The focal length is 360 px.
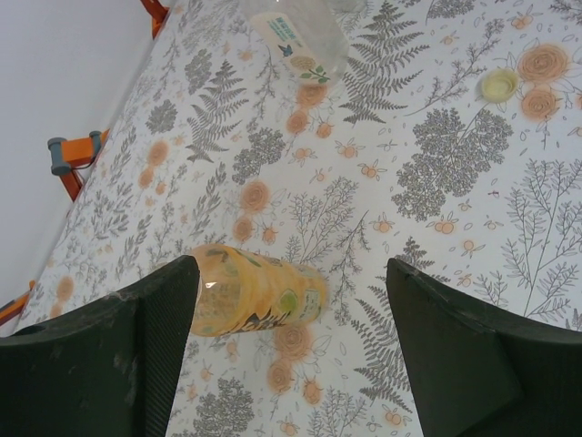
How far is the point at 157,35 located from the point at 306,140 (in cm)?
38.7

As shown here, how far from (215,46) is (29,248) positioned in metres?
0.464

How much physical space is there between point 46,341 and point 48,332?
1.0 centimetres

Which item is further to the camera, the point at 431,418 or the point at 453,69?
the point at 453,69

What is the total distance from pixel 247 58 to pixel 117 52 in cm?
26.0

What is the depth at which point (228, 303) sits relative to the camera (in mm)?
224

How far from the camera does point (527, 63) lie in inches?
13.40

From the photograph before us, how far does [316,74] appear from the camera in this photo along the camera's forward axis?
16.28 inches

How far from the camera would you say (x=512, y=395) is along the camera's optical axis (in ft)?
0.223

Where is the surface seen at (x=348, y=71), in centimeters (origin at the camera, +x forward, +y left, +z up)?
(42.5, -7.3, 17.7)

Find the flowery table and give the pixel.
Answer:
(436, 273)

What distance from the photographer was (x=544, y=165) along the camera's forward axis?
31.6 centimetres

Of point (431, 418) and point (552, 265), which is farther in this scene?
point (552, 265)

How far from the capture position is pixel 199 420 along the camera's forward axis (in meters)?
0.410

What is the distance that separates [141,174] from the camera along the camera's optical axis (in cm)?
54.4

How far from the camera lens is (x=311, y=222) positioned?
0.403 m

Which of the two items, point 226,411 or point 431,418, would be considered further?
point 226,411

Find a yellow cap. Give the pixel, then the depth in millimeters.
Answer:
(499, 85), 347 millimeters

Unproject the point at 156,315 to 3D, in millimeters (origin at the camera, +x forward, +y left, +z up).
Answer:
(110, 40, -30)

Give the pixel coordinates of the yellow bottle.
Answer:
(259,291)
